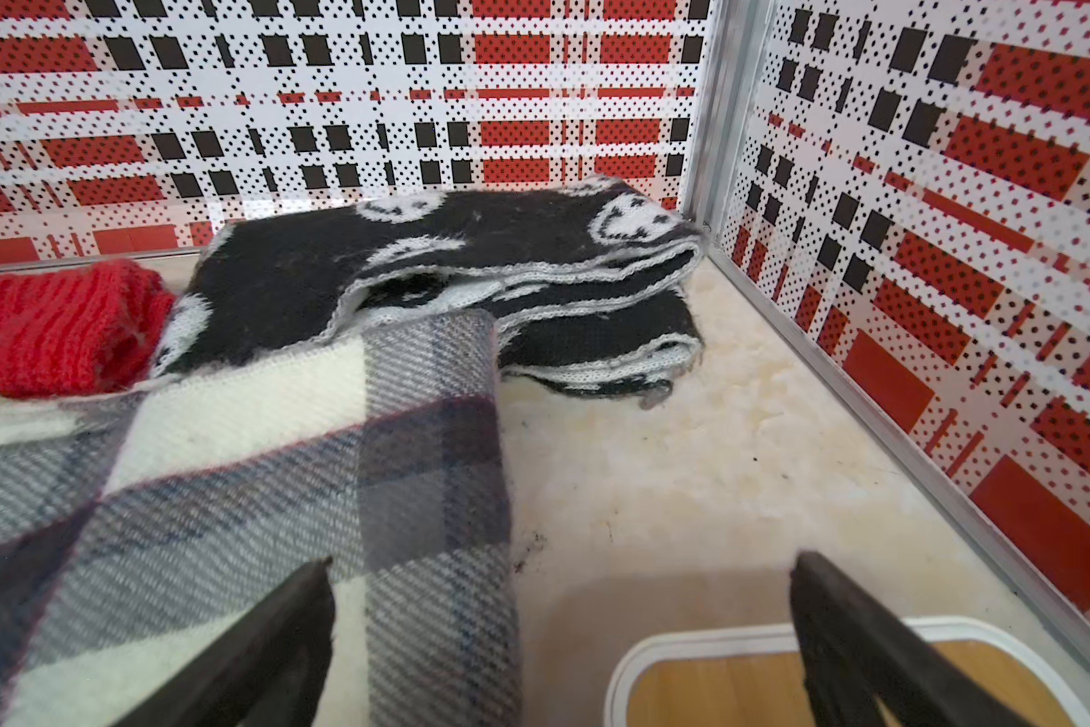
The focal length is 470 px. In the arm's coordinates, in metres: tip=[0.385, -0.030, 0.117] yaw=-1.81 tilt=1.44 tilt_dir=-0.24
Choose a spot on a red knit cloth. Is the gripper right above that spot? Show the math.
Red knit cloth: at (40, 335)
Spot straight below the gripper: below the picture
Offset right in the picture ≈ -0.275 m
Offset up in the picture ≈ 0.152 m
Picture right, in the arm's axes = (cos(yaw), sin(yaw)) = (cos(-1.81), sin(-1.81)) = (-0.237, -0.972)
Picture up, in the arm's axes = (-sin(yaw), cos(yaw)) = (0.972, -0.237)
Move = offset right × picture right + offset up × picture up = -0.275 × (-0.237, -0.972) + 0.152 × (0.972, -0.237) = (0.213, 0.231) m
Goal = tip + move = (0.385, -0.030) + (0.213, 0.231) = (0.598, 0.201) m
Distance to move = √(0.213² + 0.231²) = 0.314 m
Lined up (within 0.02 m)? 0.314 ≥ 0.02, so no
